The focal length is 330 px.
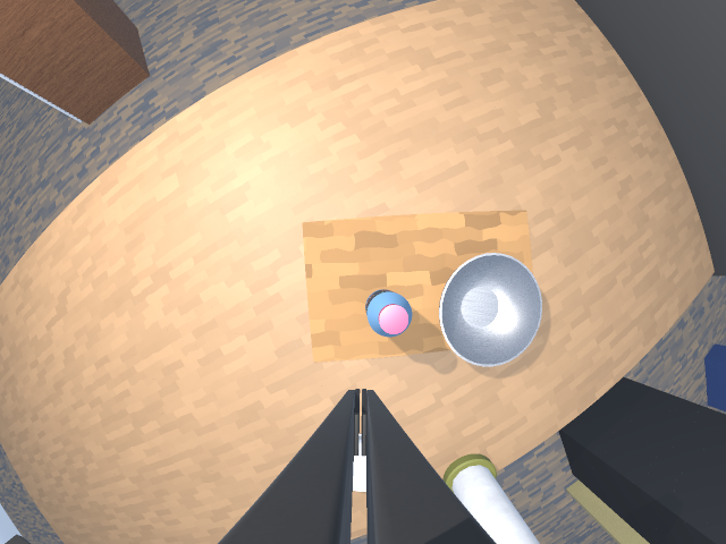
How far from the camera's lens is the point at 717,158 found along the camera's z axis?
1.218 ft

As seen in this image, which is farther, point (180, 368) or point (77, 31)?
point (77, 31)

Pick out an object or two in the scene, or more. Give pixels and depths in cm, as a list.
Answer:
- bowl (490,309): 46.5 cm
- bottle (390,314): 33.0 cm

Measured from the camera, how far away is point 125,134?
1.34 m

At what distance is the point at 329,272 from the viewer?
46.6 centimetres

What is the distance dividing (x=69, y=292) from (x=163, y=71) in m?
1.54

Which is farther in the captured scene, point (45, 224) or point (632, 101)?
point (45, 224)

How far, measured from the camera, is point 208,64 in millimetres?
1354

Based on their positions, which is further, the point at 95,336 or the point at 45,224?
the point at 45,224

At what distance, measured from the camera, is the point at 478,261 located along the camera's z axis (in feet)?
1.42

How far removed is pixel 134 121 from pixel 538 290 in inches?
75.57

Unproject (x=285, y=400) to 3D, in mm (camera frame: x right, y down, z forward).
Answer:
(-117, 194, 463)

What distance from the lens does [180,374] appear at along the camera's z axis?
461 mm

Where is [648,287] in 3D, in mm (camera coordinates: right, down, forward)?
(557, 30, 477)

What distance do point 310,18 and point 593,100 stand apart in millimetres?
1518

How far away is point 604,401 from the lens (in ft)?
4.19

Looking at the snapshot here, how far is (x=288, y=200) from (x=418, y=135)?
0.719 feet

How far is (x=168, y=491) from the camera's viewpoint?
0.46 metres
